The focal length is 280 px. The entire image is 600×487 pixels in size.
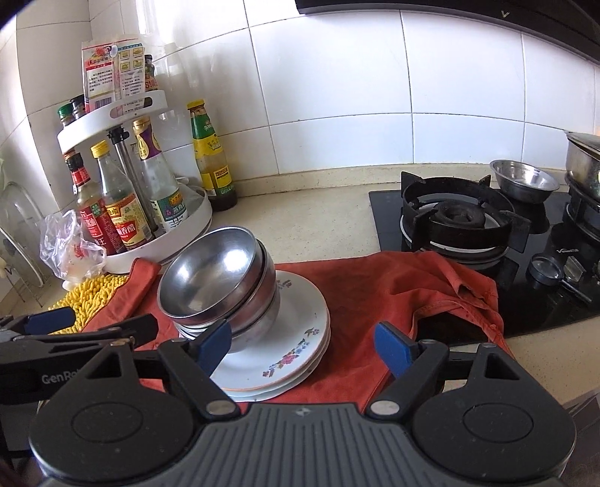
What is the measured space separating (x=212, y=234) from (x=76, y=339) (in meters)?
0.199

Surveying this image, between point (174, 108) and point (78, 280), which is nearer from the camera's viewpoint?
point (78, 280)

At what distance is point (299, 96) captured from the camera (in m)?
0.542

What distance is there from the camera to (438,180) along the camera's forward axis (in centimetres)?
47.6

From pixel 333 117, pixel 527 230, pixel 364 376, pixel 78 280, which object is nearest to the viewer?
pixel 364 376

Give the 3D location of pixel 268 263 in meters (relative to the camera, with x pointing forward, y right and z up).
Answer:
(0.253, -0.031, -0.003)

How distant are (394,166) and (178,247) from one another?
0.508 m

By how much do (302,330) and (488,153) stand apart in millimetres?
638

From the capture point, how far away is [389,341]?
0.110 m

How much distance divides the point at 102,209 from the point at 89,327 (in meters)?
0.214

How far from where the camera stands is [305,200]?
613 mm

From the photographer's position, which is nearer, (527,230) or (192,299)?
(192,299)

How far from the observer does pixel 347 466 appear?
3.9cm

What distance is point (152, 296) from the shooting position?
16.45 inches

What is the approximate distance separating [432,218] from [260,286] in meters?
0.285

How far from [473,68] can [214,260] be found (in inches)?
26.39

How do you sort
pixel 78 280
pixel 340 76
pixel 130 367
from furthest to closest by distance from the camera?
pixel 340 76, pixel 78 280, pixel 130 367

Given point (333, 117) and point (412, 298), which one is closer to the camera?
point (412, 298)

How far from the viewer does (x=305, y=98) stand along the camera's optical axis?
0.545 meters

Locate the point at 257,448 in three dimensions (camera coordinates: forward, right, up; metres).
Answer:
(0.043, -0.008, -0.036)

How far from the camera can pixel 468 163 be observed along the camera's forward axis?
22.77 inches

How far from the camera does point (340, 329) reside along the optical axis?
313 mm

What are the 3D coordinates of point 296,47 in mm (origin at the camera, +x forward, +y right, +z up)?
(471, -13, 455)
